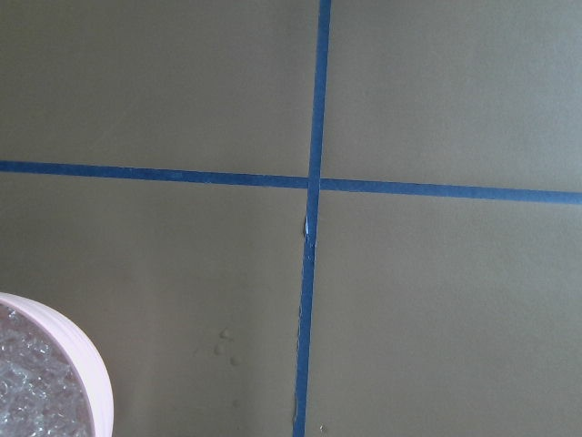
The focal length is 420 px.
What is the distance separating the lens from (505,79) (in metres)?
0.37

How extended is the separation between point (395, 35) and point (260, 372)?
12.46 inches

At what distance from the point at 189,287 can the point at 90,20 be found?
0.26 meters

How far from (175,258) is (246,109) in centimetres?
14.4

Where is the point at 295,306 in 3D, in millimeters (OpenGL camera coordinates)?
(3, -77, -362)

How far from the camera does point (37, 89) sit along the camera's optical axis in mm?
376

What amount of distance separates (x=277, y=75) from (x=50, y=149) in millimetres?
212

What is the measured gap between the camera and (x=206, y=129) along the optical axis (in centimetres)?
37.1

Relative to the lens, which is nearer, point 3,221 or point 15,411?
point 15,411

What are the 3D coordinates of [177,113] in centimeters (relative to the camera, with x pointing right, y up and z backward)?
(-10.1, 9.2, -37.2)

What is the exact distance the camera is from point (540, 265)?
0.36 metres

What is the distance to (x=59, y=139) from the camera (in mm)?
373

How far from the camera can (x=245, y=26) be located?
14.71 inches

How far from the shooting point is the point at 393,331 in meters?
0.36

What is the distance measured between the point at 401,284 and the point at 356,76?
0.18 meters

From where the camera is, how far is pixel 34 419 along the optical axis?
1.027 feet

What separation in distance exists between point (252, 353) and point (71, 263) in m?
0.18

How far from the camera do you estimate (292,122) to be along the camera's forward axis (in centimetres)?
36.9

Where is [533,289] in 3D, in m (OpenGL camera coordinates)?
(0.206, -0.062, -0.358)

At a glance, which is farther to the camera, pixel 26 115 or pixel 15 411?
pixel 26 115
